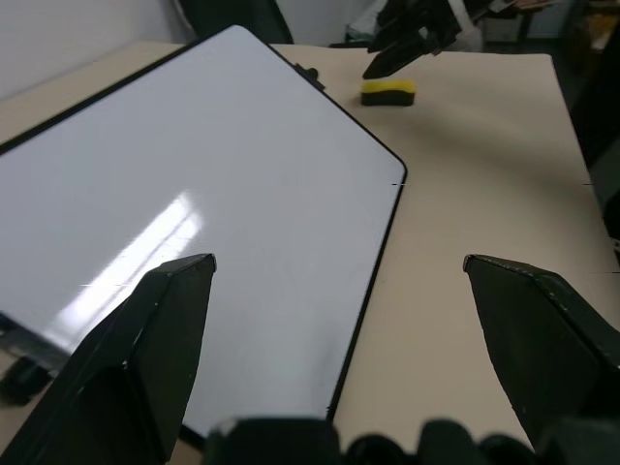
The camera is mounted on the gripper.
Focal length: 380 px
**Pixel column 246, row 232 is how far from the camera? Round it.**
22 centimetres.

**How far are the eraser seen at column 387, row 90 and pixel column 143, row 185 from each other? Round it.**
36 centimetres.

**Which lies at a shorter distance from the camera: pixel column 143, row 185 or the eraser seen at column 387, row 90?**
Pixel column 143, row 185.

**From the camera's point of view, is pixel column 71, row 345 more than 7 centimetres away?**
Yes.

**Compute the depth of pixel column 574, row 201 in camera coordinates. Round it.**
32 centimetres.

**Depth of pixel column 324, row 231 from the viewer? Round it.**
26 centimetres.

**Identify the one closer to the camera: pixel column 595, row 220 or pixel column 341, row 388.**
Pixel column 341, row 388.

